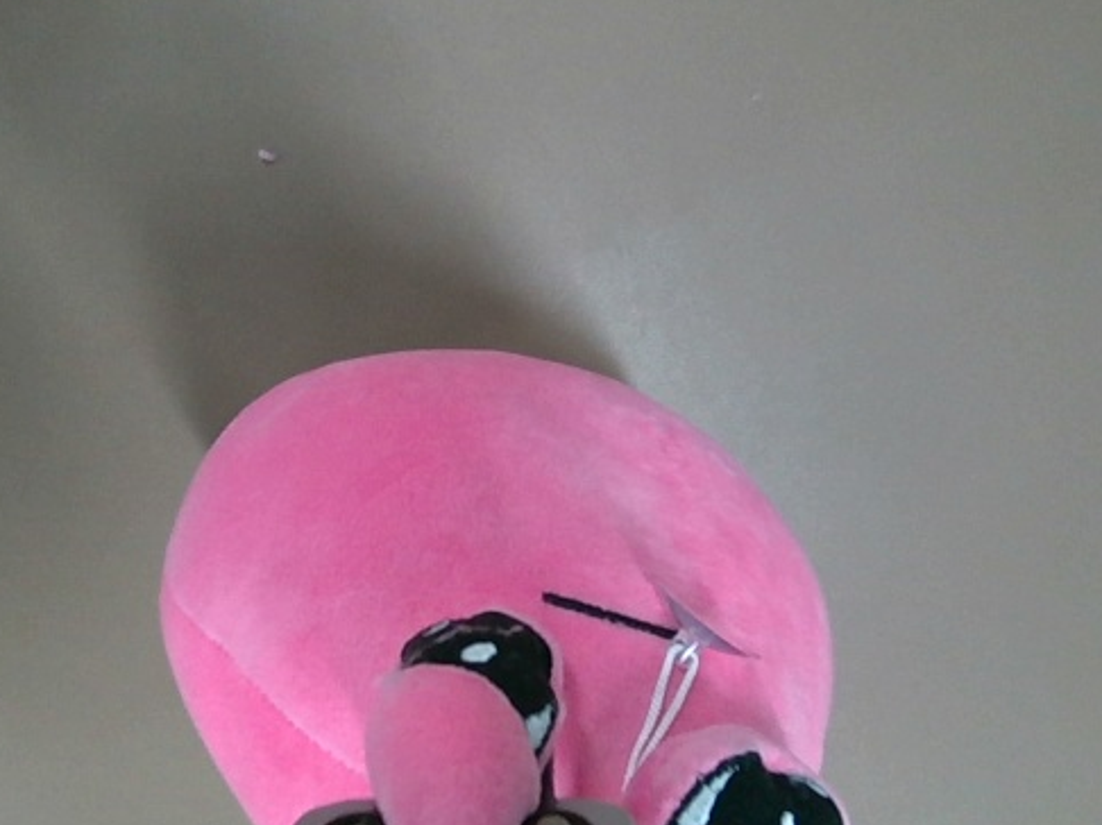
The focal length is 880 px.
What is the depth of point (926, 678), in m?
0.421
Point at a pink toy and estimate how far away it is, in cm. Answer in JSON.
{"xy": [636, 642], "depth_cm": 22.0}
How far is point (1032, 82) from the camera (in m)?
0.369
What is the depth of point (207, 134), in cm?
36.1
